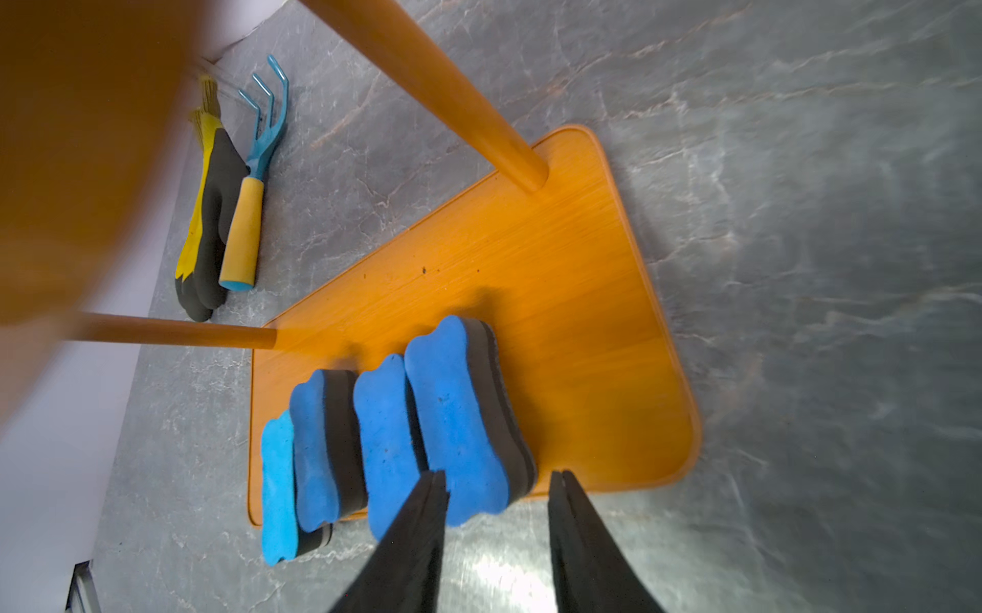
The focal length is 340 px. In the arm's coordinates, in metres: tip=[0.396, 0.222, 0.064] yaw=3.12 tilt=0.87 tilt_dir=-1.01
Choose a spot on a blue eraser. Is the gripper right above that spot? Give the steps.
Blue eraser: pixel (475, 445)
Where the gripper would land: (561, 464)
Gap right in the picture: about -0.019 m
Gap up in the picture: about 0.009 m
Picture right, in the arm's axes = (cos(yaw), sin(yaw)) = (cos(3.12), sin(3.12)) = (-1.000, 0.022)
Picture up, in the arm's axes = (-sin(yaw), cos(yaw)) = (-0.022, -1.000)
Move = gap right * picture right + gap up * picture up = -0.019 * (-1.000, 0.022) + 0.009 * (-0.022, -1.000) = (0.019, -0.009) m
Target = tip + move = (0.396, 0.222) + (0.019, -0.009) = (0.415, 0.213) m
Distance to move = sqrt(0.019^2 + (-0.009)^2) = 0.021 m
Lined up (within 0.02 m)? 0.021 >= 0.02, so no
